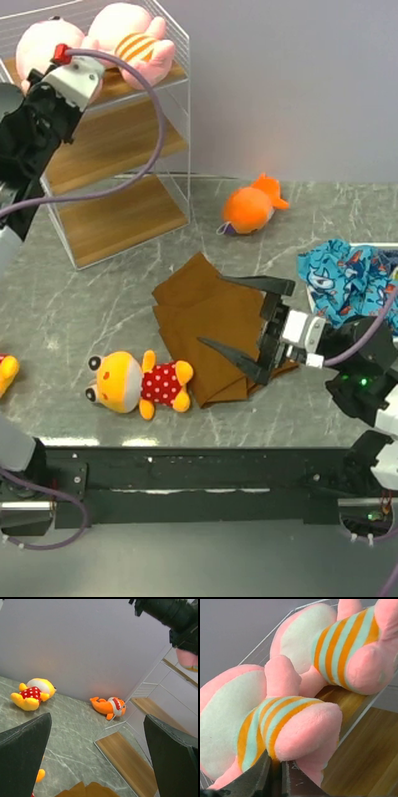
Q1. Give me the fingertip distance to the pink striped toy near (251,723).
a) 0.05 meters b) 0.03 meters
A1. b

